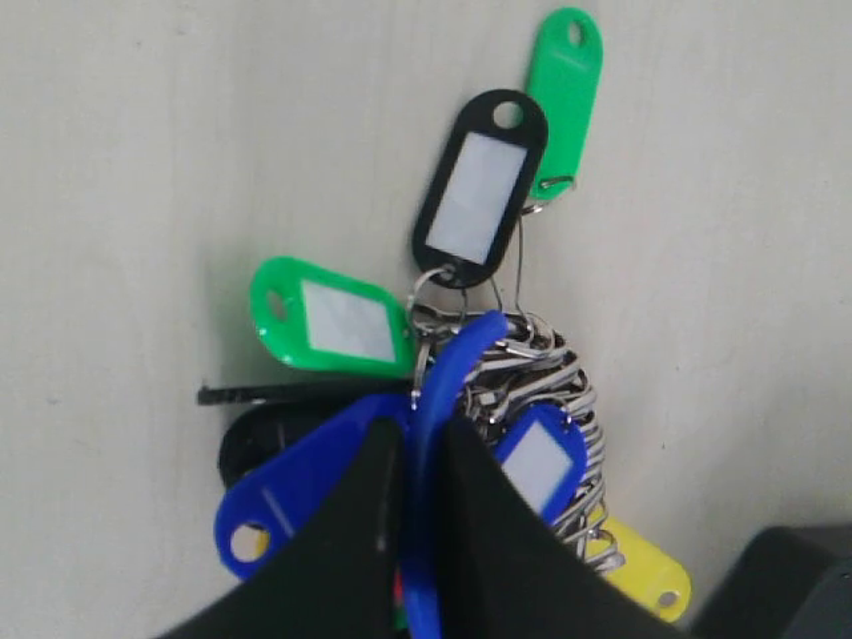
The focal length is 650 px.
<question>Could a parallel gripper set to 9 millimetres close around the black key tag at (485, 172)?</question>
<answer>No</answer>
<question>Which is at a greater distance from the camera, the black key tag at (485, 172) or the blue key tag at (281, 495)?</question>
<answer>The black key tag</answer>
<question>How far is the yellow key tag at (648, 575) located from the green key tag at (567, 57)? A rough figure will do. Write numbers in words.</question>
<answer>One hundred forty-eight millimetres</answer>
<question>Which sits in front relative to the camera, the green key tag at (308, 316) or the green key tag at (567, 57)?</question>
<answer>The green key tag at (308, 316)</answer>
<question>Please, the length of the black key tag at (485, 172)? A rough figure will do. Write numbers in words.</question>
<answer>Fifty-one millimetres</answer>
